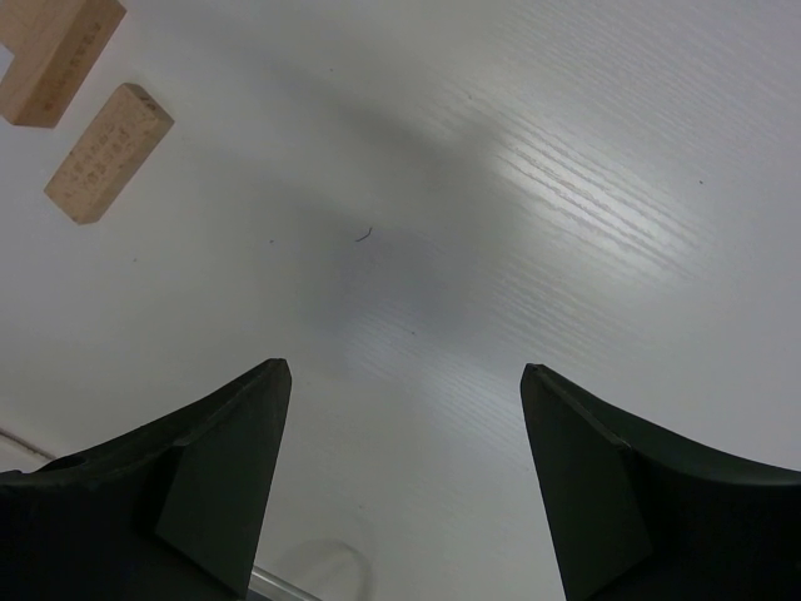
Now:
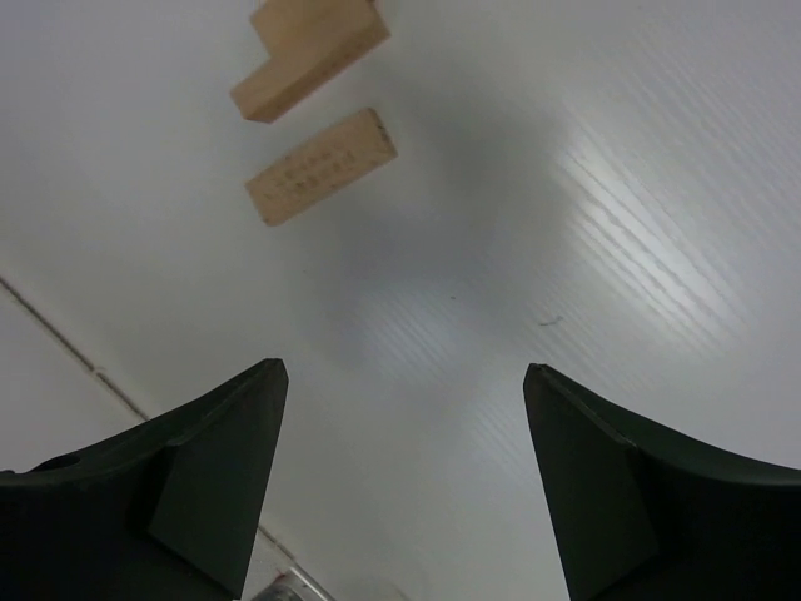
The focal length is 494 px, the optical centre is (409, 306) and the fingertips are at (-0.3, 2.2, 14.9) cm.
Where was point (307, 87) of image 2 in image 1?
[66, 80]
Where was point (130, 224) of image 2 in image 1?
out of view
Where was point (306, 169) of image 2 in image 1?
[91, 158]
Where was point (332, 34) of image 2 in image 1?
[58, 19]
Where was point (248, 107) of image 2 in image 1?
[10, 112]
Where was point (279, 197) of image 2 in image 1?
[78, 192]
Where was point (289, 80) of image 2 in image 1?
[38, 75]
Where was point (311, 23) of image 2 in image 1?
[40, 15]
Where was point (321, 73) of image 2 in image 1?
[69, 62]
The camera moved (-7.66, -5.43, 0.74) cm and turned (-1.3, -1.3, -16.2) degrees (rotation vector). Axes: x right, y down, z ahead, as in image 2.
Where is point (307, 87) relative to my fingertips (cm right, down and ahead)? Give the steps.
Same point in image 1: (66, 80)
Lens distortion: small
With the camera's turn undone = (66, 80) rotated by (1.3, 1.3, 16.2) degrees = (156, -16)
Disparity in x = 156 - 307 = -151 px
Pixels from centre = 156 - 409 = -253 px
Depth = (focal length × move right - pixels from centre × move ahead) / disparity = (494 × (-7.66) - (-253) × 0.74) / (-151) = (-3784.04 - (-187.22)) / (-151) = -3596.82 / (-151) = 23.8 cm
Right of the camera ≈ -5.0 cm
Down from the camera ≈ -10.7 cm
From the fingertips = (right, down, depth) - fingertips = (-5.0, -10.7, 23.8) - (-0.3, 2.2, 14.9) = (-4.7, -12.9, 8.9) cm
If I closed now, would that point be between the fingertips? no
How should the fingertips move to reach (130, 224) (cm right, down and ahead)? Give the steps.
Same point in image 1: out of view, so can't triangulate
Depth ≈ 28.3 cm
Right of the camera ≈ -16.2 cm
Down from the camera ≈ -4.7 cm
From the fingertips = (right, down, depth) - fingertips = (-16.2, -4.7, 28.3) - (-0.3, 2.2, 14.9) = (-15.9, -6.9, 13.4) cm
If I closed now, would that point be between the fingertips? no
